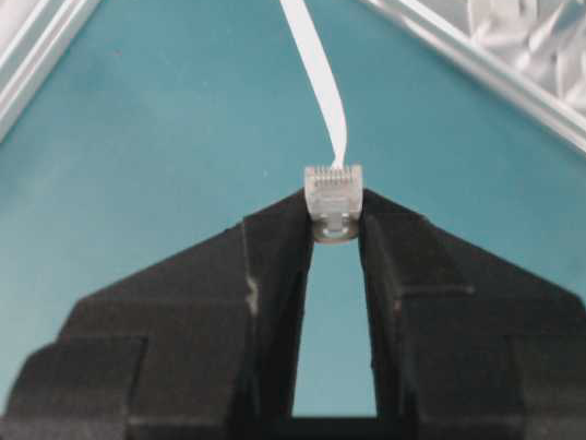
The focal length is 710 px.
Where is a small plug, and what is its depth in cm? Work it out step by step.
Location: (333, 189)
Edge pixels: (332, 168), (336, 243)
Size in pixels = √((336 − 332)² + (243 − 168)²) = 75 px
Actual size ≈ 1.7 cm
Distance = focal length × actual size ÷ size in pixels = 710 × 1.7 ÷ 75 = 16.1 cm
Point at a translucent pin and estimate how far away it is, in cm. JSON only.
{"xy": [572, 3], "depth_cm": 18.0}
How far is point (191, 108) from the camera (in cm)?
25.2
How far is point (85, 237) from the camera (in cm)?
25.1
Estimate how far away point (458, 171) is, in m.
0.248
